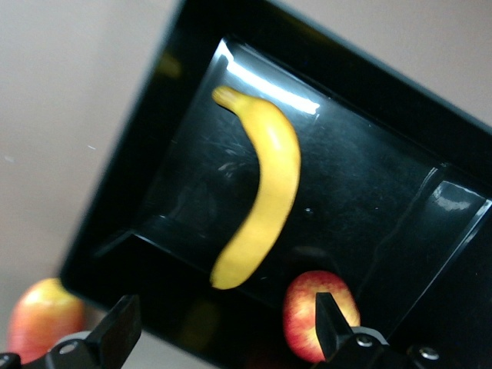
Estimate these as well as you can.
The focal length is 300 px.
> Based on the image, should the gripper go right or left to line up with the red-yellow mango at (43, 315)?
Left
> To put the red-yellow mango at (43, 315) where the banana at (265, 184) is, should it go right or left in the photo?
Right
> Is the gripper's fingertip position past the banana at (265, 184) after moving 4.3 cm forward?
No
> Do the gripper's fingertips sit more than 5 cm away from the apple at (307, 315), measured in a straight line?
Yes
